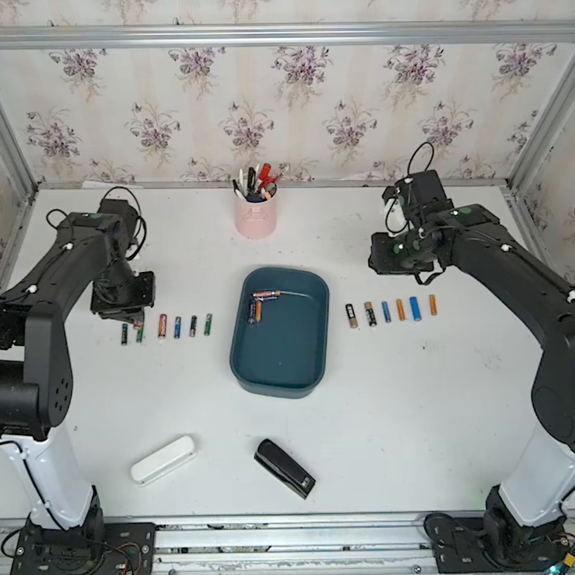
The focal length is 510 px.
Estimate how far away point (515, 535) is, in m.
0.65
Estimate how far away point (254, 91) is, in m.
1.09
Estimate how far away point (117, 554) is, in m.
0.74
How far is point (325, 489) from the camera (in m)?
0.80
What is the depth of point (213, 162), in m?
1.23
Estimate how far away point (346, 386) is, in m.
0.92
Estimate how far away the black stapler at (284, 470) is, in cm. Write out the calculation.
Physical span ≈ 10.4 cm
Endpoints: (257, 447), (311, 493)
Span in pixels = √((311 − 257)² + (493 − 447)²) = 71 px
Distance from the camera = focal length × physical span / span in pixels = 510 × 10.4 / 71 = 74.7 cm
